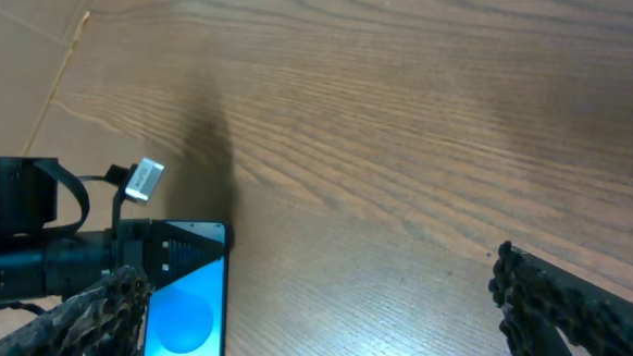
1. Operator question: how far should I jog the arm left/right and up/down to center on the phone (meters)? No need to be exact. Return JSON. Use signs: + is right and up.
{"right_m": -0.13, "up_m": -0.23}
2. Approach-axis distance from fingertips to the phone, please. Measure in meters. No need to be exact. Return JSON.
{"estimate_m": 0.20}
